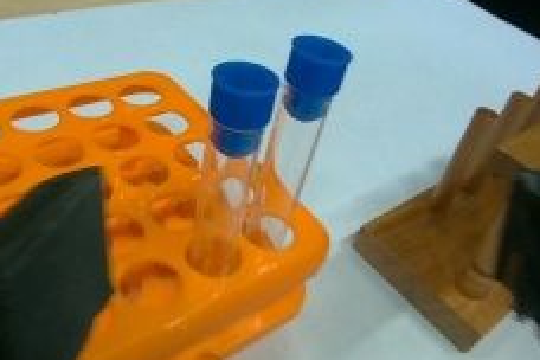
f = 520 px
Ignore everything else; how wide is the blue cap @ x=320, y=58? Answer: 1.4 centimetres
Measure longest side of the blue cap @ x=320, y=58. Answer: 2.3 centimetres
